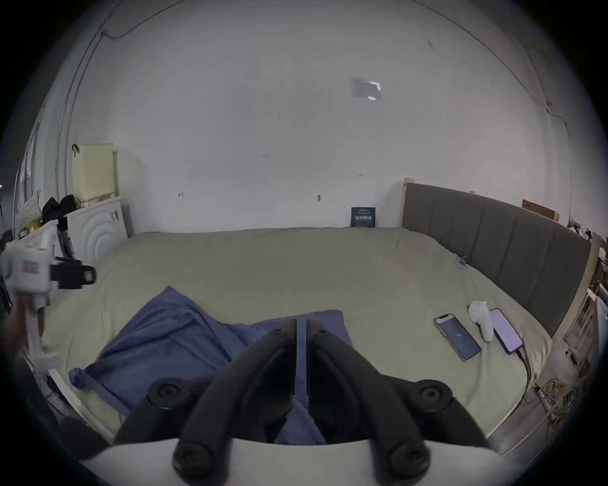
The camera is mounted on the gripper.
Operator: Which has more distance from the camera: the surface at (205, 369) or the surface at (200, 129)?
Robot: The surface at (200, 129).
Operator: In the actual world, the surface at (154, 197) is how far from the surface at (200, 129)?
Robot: 63.4 cm.
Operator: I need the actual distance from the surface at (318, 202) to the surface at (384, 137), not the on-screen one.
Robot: 65.5 cm.
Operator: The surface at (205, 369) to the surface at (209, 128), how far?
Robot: 127.2 cm.
